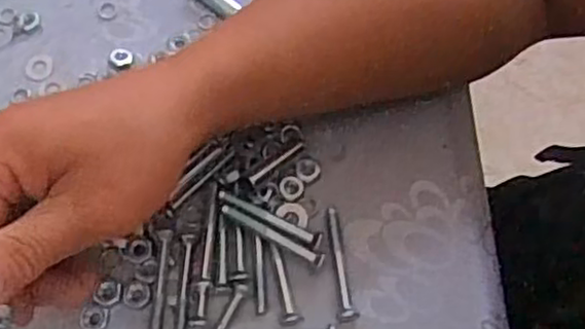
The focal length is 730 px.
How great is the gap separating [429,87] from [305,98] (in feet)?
0.24

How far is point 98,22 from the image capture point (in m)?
0.41

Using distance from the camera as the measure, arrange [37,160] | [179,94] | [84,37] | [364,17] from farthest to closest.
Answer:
[84,37]
[364,17]
[179,94]
[37,160]

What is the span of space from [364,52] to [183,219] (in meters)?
0.12

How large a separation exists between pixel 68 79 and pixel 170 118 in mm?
133

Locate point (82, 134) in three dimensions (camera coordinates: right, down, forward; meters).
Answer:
(-0.082, -0.012, 0.279)

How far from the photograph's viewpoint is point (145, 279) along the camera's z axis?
362mm

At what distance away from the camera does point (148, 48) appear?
0.41 m

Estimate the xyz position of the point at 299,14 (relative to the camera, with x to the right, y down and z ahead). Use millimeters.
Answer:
(3, -70, 338)

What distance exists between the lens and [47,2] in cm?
42.1

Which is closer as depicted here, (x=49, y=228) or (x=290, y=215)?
(x=49, y=228)

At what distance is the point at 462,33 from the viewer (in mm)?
377

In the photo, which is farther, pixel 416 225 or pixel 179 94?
pixel 416 225

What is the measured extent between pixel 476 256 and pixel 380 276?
0.05 metres

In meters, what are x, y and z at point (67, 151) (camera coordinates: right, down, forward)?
(-0.088, -0.005, 0.276)

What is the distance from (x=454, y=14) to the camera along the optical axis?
0.37m

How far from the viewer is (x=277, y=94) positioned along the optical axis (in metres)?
0.35

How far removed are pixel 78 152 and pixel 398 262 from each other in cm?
17.4

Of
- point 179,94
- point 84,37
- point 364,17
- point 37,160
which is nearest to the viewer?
point 37,160

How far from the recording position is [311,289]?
36.0cm

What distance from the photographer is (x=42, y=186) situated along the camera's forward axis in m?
0.28

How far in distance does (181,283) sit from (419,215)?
0.13m

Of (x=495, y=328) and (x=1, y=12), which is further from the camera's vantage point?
(x=1, y=12)
